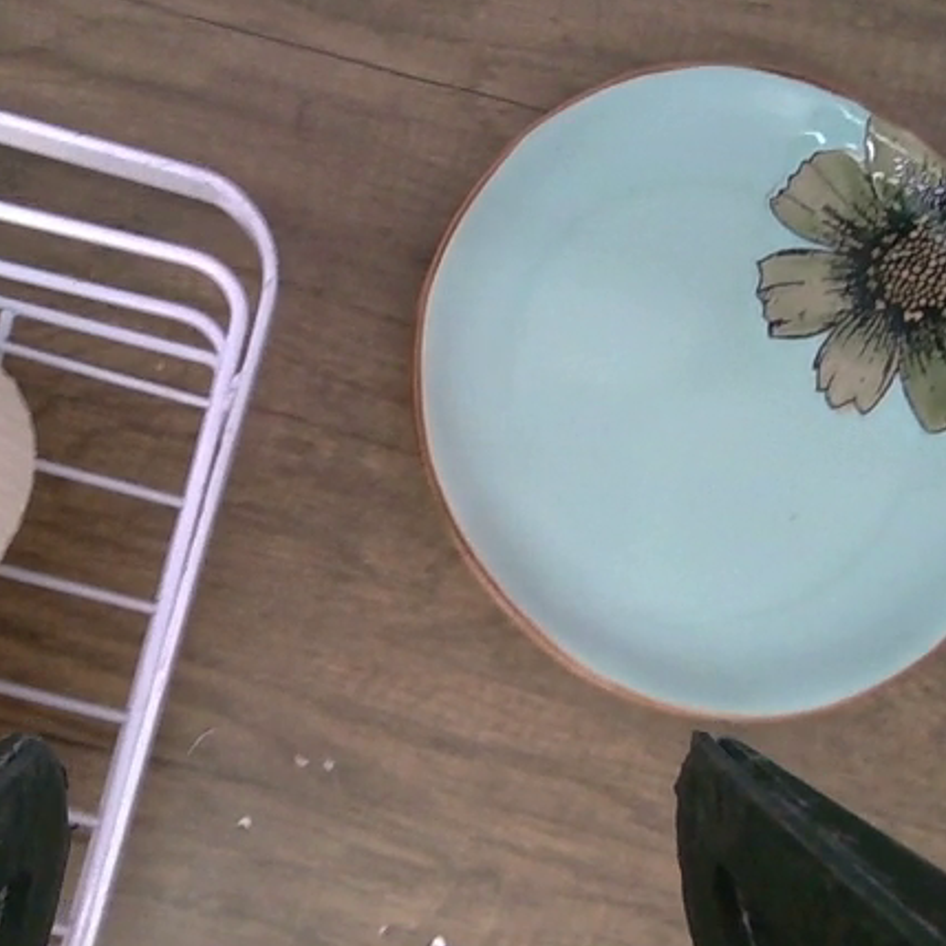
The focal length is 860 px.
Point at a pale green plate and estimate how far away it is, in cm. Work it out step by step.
Pixel: (733, 475)
Endpoints: (586, 670), (865, 112)
Span in the image = √((865 − 586)² + (670 − 112)²) = 624 px
Actual span ≈ 19.7 cm
Distance from the camera = focal length × actual span ÷ span in the image = 860 × 19.7 ÷ 624 = 27.2 cm
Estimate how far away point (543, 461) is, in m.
0.27
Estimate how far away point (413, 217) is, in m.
0.28
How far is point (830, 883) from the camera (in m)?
0.06
